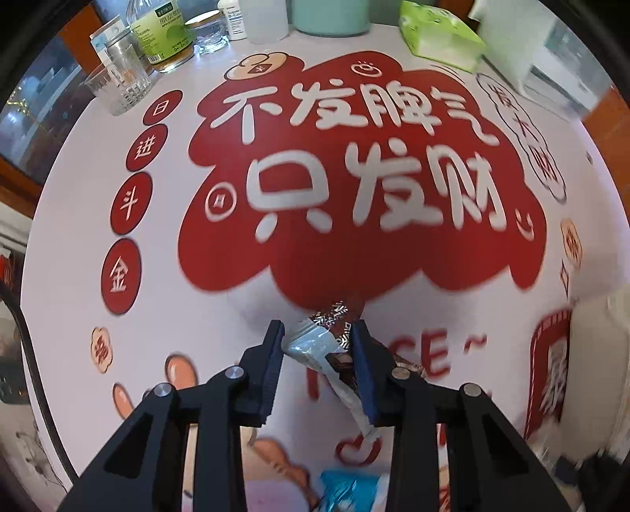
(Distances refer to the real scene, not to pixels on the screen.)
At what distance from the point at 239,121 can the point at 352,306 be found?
0.588 feet

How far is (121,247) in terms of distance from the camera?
15.7 centimetres

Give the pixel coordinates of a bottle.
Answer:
[161, 36]

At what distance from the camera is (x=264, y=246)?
0.151 metres

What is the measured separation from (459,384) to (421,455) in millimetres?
112

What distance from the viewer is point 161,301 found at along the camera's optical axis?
145mm

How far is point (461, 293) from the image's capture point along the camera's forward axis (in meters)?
0.139

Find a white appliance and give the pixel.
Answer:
(527, 51)

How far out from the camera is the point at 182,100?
19.6 centimetres

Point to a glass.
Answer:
(118, 87)

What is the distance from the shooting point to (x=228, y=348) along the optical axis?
0.450 feet

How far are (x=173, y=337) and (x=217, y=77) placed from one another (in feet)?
0.912

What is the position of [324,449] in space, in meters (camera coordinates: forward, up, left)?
(0.120, -0.114, -0.007)

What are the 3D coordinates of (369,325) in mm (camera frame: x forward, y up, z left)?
(138, -34, -33)

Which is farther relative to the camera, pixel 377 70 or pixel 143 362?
pixel 377 70

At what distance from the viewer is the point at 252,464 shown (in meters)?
0.118

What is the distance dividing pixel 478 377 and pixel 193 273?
0.687ft

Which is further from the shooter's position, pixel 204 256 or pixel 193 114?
pixel 193 114

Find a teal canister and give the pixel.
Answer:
(330, 15)

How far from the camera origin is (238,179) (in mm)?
164

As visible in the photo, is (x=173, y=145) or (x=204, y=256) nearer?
(x=204, y=256)
